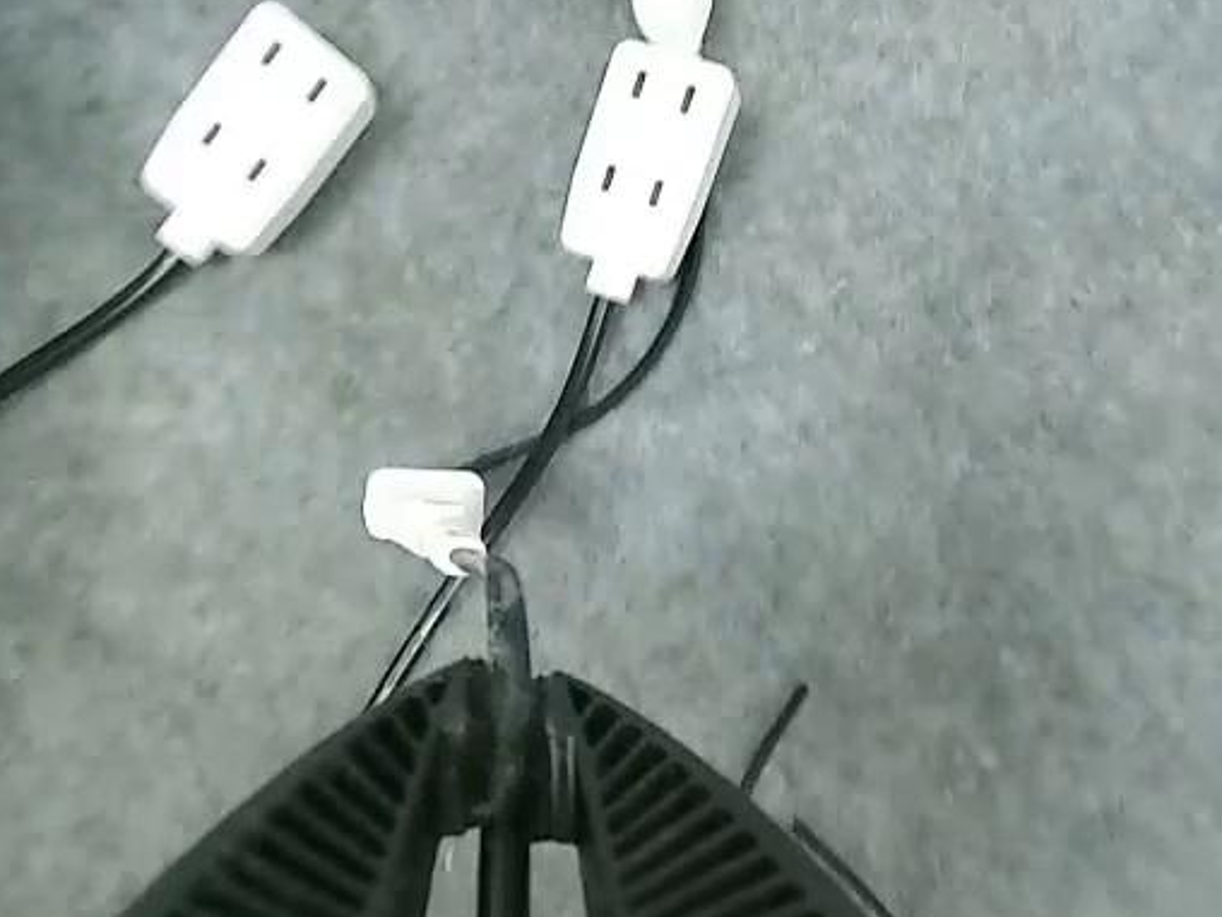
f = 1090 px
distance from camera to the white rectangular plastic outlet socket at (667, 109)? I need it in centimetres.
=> approximately 28.2 cm
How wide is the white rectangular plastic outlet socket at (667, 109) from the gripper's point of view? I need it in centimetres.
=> approximately 3.5 cm
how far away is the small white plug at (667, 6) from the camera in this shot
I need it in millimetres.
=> approximately 287 mm
